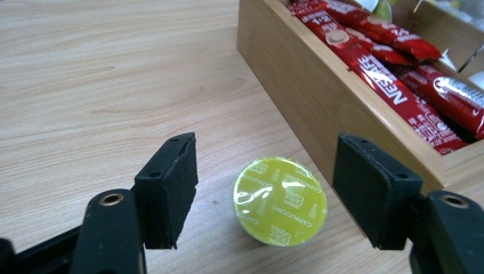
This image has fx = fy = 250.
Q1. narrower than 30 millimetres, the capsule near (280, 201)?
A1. no

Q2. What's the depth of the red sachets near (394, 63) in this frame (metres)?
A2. 0.154 metres

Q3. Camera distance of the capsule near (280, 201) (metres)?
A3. 0.136 metres

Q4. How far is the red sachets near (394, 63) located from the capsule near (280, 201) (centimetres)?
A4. 11.2 centimetres

